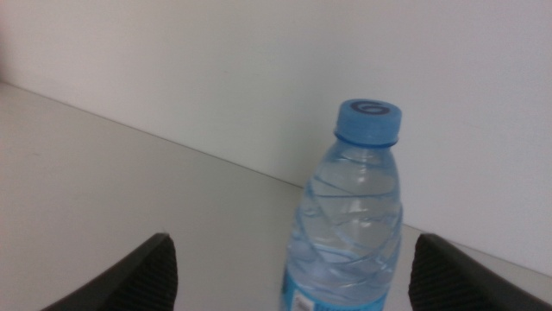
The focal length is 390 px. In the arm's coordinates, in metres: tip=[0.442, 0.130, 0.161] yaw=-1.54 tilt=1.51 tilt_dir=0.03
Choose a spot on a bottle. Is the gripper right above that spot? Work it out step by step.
Bottle: pixel (353, 225)
Spot straight below the gripper: below the picture
Gap right in the picture ~ 0.036 m
Gap up in the picture ~ 0.076 m
Picture right, in the arm's axes = (cos(yaw), sin(yaw)) = (cos(-1.54), sin(-1.54)) = (0.031, -1.000)
Picture up, in the arm's axes = (-sin(yaw), cos(yaw)) = (1.000, 0.031)
Move = gap right * picture right + gap up * picture up = 0.036 * (0.031, -1.000) + 0.076 * (1.000, 0.031) = (0.077, -0.034) m
Goal = tip + move = (0.442, 0.130) + (0.077, -0.034) = (0.519, 0.096) m
Length of the move = sqrt(0.077**2 + (-0.034)**2) = 0.084 m
Lined up (within 0.02 m)? 0.084 >= 0.02, so no
